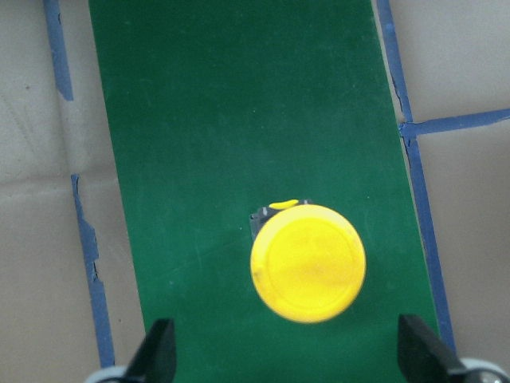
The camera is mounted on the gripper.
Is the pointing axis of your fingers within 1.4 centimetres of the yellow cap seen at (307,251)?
No

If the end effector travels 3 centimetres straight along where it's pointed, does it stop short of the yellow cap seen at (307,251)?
No

